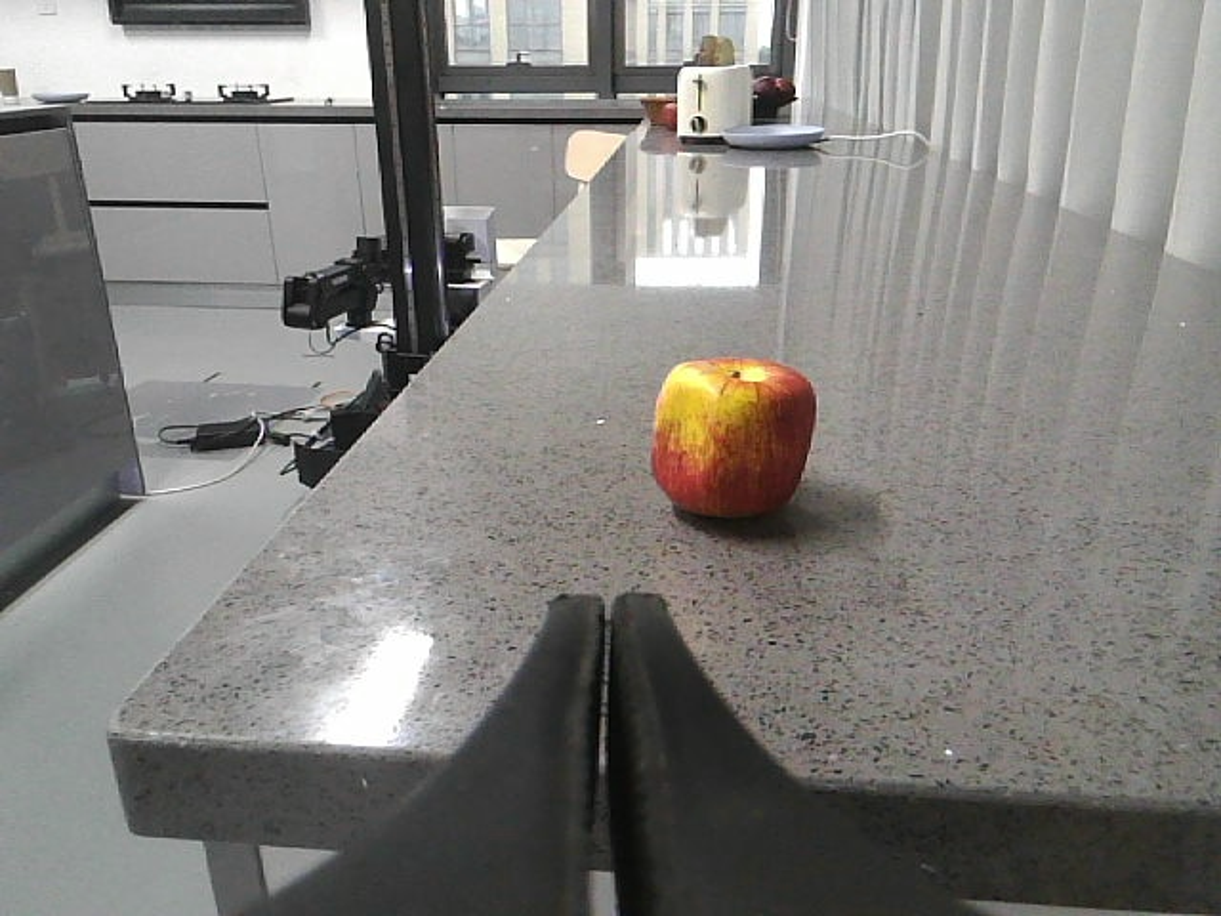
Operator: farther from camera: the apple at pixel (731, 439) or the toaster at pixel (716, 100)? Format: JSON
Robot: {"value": "toaster"}
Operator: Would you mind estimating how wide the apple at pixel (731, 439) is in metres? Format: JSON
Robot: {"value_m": 0.07}
